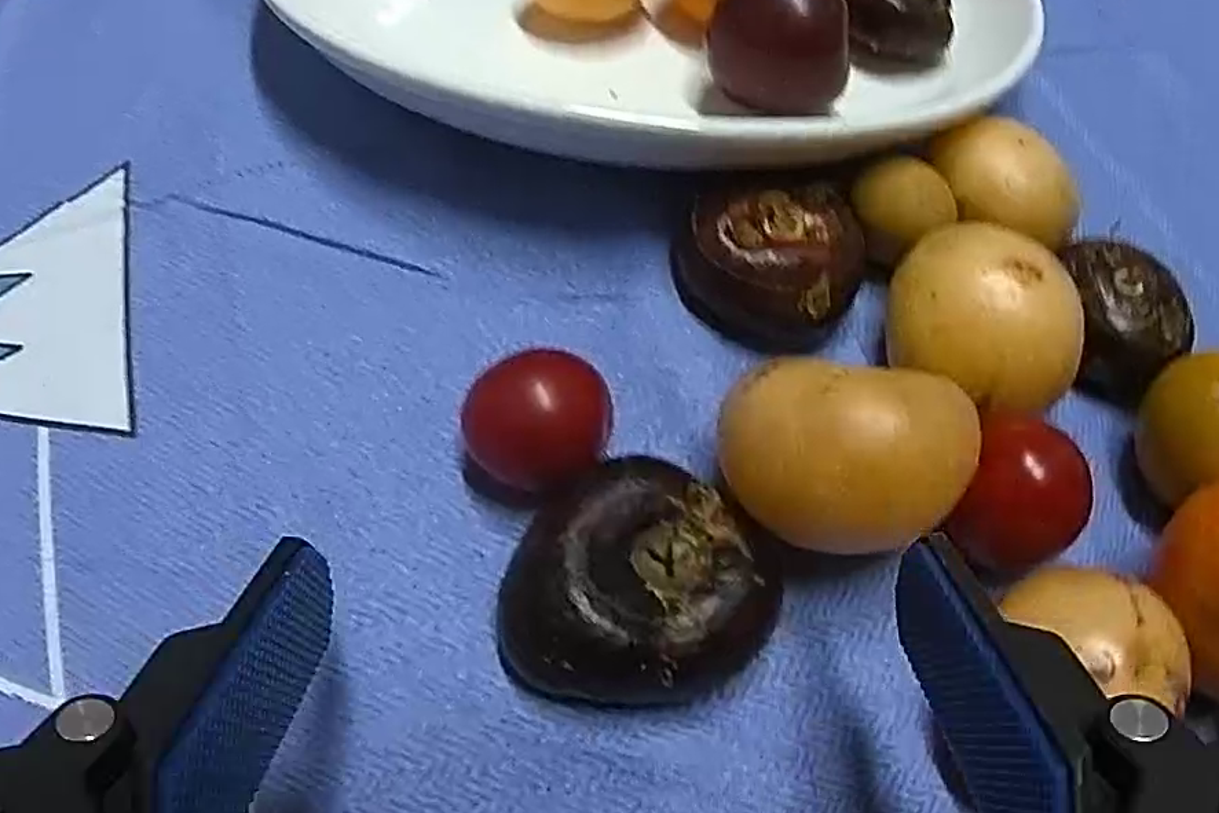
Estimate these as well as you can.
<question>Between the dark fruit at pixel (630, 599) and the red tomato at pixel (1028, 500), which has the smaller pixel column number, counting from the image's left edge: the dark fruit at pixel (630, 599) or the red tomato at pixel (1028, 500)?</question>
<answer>the dark fruit</answer>
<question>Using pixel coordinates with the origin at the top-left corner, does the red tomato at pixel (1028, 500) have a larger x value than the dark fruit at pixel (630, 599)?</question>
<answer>yes</answer>
